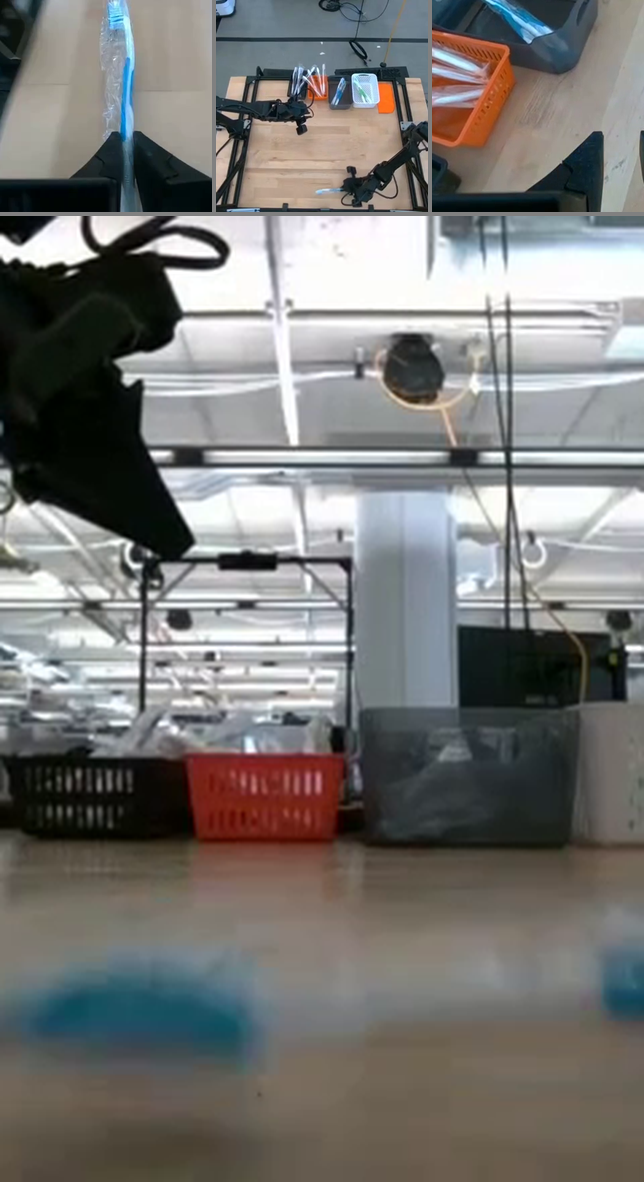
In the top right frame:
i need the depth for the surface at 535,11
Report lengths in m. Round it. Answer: 0.37 m
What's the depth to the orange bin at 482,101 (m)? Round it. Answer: 0.26 m
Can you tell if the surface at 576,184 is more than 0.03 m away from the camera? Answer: yep
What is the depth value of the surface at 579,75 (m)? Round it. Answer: 0.30 m
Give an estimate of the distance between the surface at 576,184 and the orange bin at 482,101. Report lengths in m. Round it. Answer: 0.21 m
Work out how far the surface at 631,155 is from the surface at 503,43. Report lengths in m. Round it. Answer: 0.18 m
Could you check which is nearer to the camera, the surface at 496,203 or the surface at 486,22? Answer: the surface at 496,203
